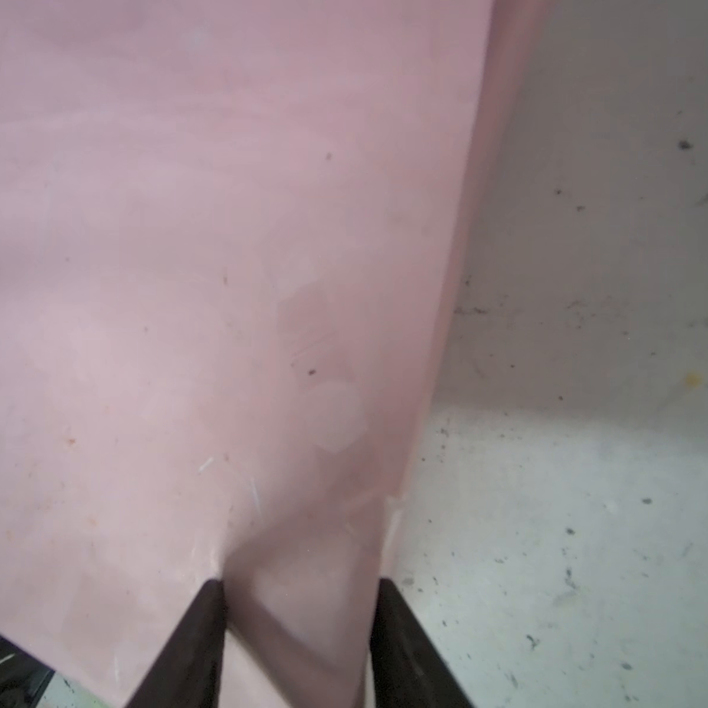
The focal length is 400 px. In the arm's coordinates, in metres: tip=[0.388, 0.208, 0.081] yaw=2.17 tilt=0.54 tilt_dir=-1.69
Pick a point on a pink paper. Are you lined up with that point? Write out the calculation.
Pink paper: at (219, 170)
Going straight down, the gripper lands at: (293, 602)
Offset right in the picture ~ -0.010 m
Offset up in the picture ~ 0.088 m
Picture right, in the arm's axes = (cos(yaw), sin(yaw)) = (cos(2.17), sin(2.17)) = (-0.564, 0.826)
Picture up, in the arm's axes = (-sin(yaw), cos(yaw)) = (-0.826, -0.564)
Move = offset right * picture right + offset up * picture up = -0.010 * (-0.564, 0.826) + 0.088 * (-0.826, -0.564) = (-0.067, -0.058) m
Target = tip + move = (0.388, 0.208) + (-0.067, -0.058) = (0.321, 0.150) m
Distance to move = sqrt((-0.067)**2 + (-0.058)**2) = 0.089 m
Lined up (within 0.02 m)? 0.089 >= 0.02, so no
